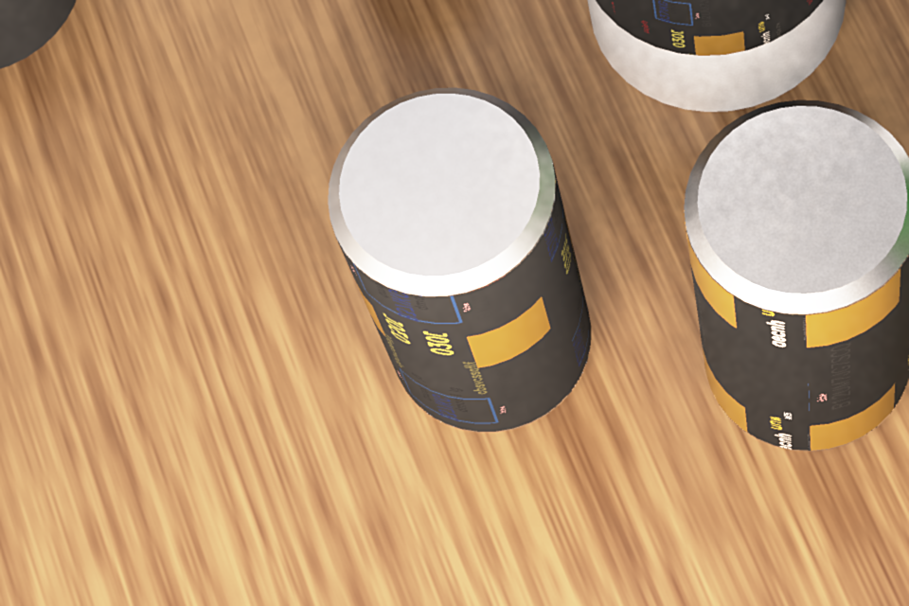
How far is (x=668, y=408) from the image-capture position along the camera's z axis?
82.4 centimetres

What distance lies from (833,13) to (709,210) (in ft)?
0.524

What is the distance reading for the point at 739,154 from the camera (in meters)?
0.720

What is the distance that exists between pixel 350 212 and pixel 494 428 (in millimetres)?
120

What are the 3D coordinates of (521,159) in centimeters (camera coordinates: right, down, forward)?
(1.9, -4.1, 72.9)

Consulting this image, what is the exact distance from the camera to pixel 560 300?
76.9 cm

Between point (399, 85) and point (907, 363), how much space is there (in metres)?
0.207

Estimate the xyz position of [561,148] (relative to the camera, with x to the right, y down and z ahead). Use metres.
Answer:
(0.036, -0.052, 0.866)

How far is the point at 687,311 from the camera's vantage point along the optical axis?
0.836m

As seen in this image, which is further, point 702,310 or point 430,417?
point 430,417

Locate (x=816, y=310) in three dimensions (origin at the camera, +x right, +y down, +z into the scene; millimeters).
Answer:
(100, 2, 703)

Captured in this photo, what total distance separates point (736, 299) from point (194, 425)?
216 mm

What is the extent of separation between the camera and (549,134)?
2.848ft

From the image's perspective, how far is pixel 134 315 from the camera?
864 millimetres

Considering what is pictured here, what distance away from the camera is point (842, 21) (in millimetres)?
868

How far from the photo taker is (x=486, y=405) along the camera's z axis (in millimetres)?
802

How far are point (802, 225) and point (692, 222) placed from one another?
31 mm

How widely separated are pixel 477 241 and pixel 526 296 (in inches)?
1.19

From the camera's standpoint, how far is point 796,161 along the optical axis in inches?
28.23

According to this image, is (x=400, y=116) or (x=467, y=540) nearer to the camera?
(x=400, y=116)
